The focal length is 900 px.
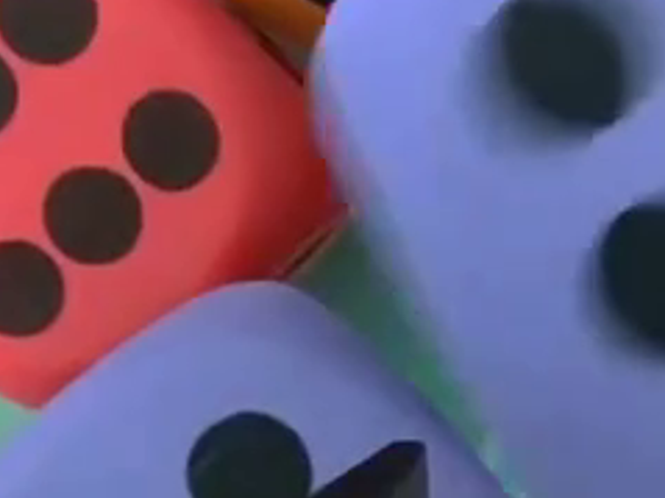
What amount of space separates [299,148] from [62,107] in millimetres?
39

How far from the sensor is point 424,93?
0.318ft

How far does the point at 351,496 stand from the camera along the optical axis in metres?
0.088

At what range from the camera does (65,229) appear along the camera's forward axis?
17.1 centimetres

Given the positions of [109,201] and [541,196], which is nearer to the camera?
[541,196]

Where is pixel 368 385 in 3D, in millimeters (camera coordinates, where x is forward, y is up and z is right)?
(136, -20, 6)

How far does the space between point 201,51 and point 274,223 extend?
0.031 m

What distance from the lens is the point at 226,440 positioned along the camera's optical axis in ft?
0.428

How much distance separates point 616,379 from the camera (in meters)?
0.090

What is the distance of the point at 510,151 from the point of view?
0.305 feet

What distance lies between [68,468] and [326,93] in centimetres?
6.3

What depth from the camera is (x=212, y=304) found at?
0.142 metres

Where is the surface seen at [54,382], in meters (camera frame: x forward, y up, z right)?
(0.173, -0.024, -0.047)

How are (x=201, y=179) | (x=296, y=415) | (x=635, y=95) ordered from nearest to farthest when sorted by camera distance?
(x=635, y=95) < (x=296, y=415) < (x=201, y=179)

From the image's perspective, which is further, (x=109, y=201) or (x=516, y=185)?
(x=109, y=201)

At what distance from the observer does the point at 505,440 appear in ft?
0.315

